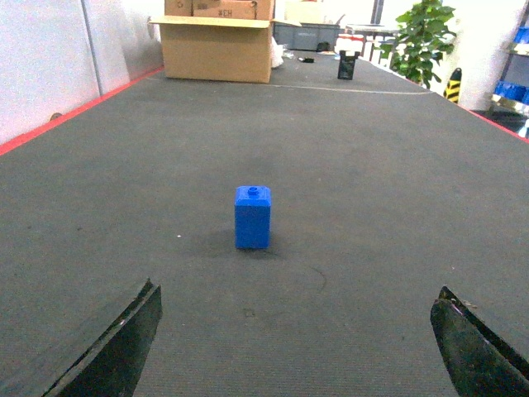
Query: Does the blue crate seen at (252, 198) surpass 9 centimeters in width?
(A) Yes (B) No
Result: B
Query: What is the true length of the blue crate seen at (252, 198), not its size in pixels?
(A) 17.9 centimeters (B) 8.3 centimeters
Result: B
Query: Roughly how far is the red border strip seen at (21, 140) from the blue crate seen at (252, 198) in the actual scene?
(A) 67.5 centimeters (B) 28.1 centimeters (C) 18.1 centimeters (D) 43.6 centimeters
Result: A
